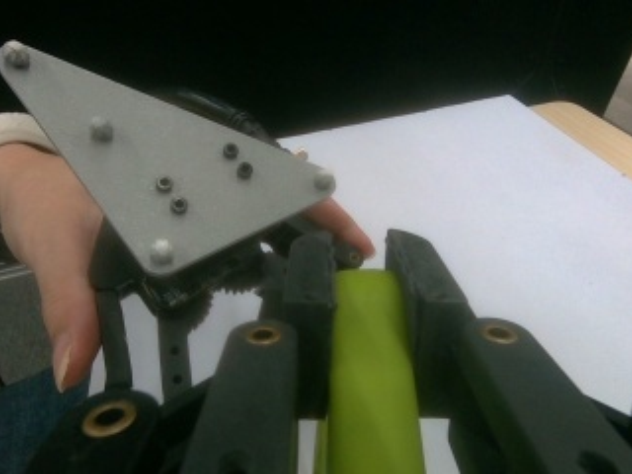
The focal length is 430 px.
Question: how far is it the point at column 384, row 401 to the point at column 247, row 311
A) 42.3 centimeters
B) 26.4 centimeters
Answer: B

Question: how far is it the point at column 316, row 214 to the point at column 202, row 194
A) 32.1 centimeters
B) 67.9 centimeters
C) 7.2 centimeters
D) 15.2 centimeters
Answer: C

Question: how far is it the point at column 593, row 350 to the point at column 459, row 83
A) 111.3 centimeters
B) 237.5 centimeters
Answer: A

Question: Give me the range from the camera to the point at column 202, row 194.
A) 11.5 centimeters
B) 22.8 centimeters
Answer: A

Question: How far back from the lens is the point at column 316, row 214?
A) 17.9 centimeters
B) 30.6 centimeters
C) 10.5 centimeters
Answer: A

